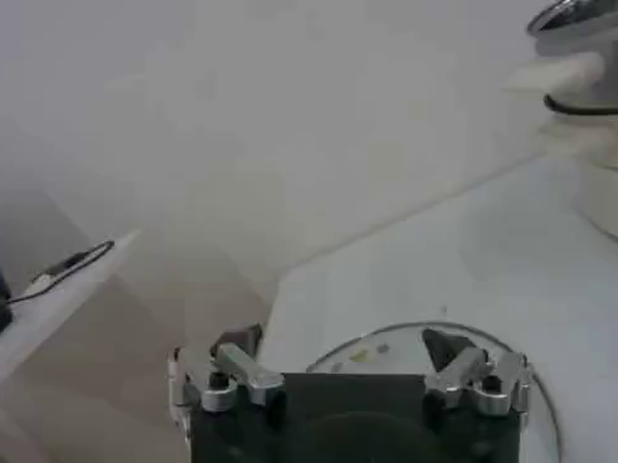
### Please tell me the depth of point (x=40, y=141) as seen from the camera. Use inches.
28.4 inches

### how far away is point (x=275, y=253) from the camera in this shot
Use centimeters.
77.1 centimeters

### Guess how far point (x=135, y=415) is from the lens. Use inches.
39.0 inches

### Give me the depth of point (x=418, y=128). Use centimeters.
65.0 centimeters

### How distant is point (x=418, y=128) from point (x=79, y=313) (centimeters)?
76.2 centimeters

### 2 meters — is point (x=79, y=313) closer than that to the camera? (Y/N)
Y

